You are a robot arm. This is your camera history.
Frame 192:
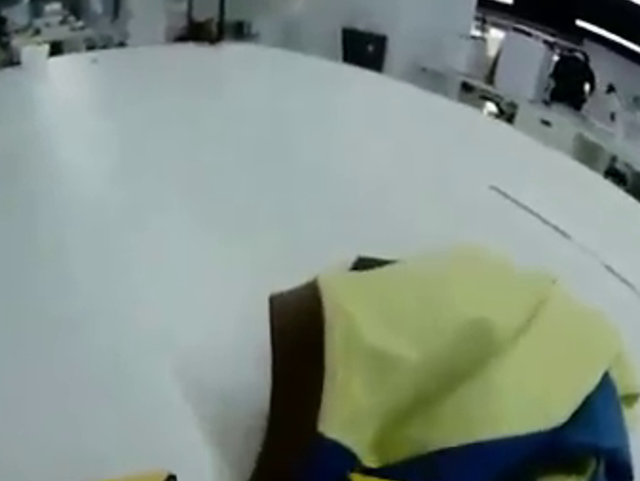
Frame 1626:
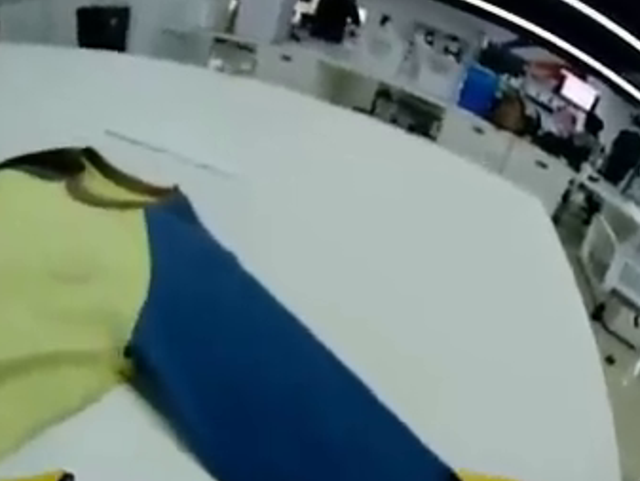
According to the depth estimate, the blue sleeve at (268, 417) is 0.218 m from the camera.
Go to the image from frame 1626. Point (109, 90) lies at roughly 0.725 m from the camera.
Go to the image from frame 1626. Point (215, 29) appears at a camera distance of 2.400 m.
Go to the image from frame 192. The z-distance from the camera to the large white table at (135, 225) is 0.285 m.
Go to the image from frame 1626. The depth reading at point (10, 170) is 0.340 m.
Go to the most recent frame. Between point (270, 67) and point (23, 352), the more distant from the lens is point (270, 67).
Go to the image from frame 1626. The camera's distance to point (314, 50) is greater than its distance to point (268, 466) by 2.191 m.
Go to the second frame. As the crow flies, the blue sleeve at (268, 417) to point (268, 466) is 0.032 m.
